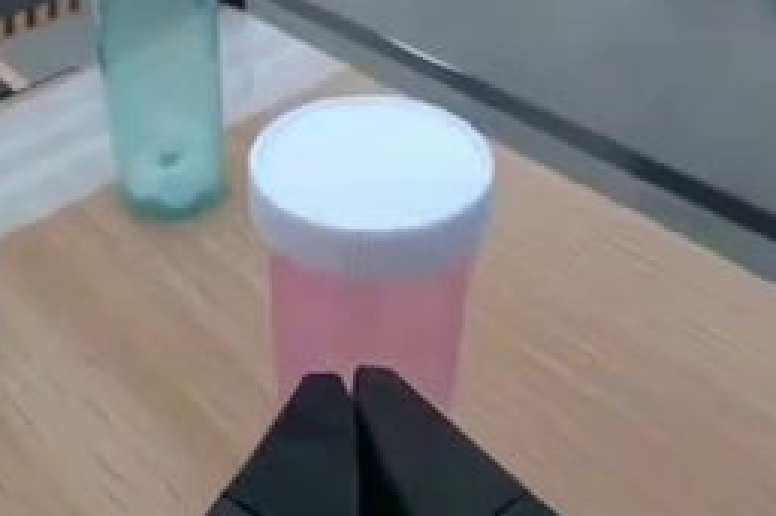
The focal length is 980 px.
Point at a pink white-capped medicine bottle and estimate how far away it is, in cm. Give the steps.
Pixel: (372, 261)
Endpoints: (267, 250), (478, 250)
Size in pixels = 478 − 267 = 211 px
Actual size ≈ 2.2 cm
Distance from the camera = focal length × actual size ÷ size in pixels = 980 × 2.2 ÷ 211 = 10.2 cm
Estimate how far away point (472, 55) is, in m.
2.189
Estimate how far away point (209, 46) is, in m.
0.184
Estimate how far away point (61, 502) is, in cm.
14.5
